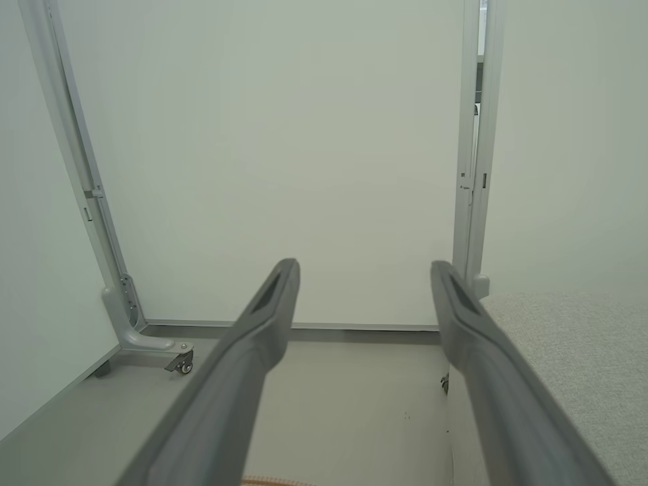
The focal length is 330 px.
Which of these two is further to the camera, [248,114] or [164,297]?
[164,297]

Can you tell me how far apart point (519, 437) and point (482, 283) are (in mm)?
857

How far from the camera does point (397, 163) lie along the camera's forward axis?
785 millimetres

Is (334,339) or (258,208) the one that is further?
(334,339)

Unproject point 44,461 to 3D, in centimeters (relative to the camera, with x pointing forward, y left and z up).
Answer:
(71.7, 59.6, -46.6)

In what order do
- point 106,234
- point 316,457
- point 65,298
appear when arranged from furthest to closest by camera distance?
1. point 106,234
2. point 65,298
3. point 316,457

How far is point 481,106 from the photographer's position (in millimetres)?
709

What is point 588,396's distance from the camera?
0.302 m

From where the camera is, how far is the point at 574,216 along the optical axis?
73.0cm

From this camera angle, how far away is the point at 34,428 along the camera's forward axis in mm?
803

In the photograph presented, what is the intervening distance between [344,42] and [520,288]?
73.0cm

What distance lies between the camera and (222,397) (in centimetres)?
6.8

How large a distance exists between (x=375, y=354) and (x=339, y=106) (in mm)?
667

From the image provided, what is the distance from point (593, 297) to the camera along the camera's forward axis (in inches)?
18.05

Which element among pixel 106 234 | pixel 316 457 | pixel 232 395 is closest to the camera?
pixel 232 395

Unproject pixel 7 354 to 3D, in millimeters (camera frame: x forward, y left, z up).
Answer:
(681, 631, -223)

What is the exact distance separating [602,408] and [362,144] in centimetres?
65.9

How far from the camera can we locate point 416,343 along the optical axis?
3.124 feet

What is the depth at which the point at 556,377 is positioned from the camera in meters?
0.336

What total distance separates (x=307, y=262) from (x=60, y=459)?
688 millimetres

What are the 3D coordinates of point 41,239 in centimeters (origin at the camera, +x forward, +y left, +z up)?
(74.9, 61.4, 0.8)

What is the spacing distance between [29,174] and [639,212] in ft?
4.452

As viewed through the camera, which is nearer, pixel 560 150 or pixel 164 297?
pixel 560 150
